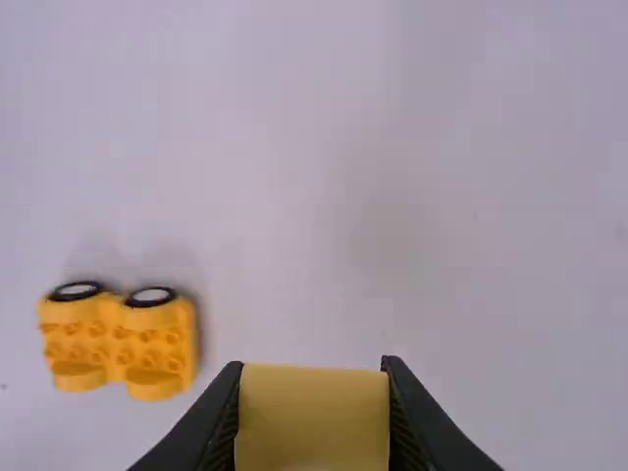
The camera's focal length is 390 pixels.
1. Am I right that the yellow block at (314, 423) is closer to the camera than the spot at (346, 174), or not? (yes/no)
yes
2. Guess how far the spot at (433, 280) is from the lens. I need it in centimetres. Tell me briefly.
The spot at (433, 280) sits about 20.8 cm away.
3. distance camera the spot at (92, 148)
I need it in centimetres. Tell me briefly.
Estimated at 22.2 cm.
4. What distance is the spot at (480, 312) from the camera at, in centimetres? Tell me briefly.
It's roughly 20.7 cm from the lens.
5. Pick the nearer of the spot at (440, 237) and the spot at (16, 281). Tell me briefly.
That would be the spot at (440, 237).
